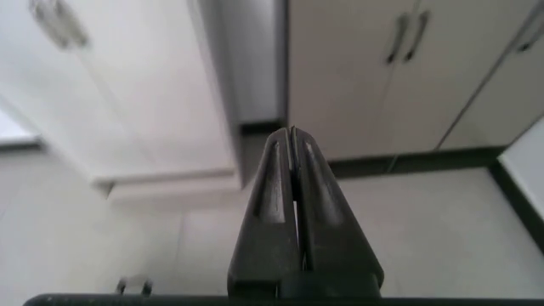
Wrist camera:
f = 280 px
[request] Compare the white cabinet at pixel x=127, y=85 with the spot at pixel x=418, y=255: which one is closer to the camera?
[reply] The white cabinet at pixel x=127, y=85
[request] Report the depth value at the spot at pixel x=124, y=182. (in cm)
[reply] ~112.8 centimeters
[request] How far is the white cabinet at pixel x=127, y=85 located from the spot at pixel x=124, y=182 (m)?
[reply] ~0.547 meters
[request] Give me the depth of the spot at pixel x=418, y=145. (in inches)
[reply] ~42.7 inches
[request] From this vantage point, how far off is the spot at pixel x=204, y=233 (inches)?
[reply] ~41.8 inches
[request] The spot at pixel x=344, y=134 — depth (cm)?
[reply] ~96.9 centimeters
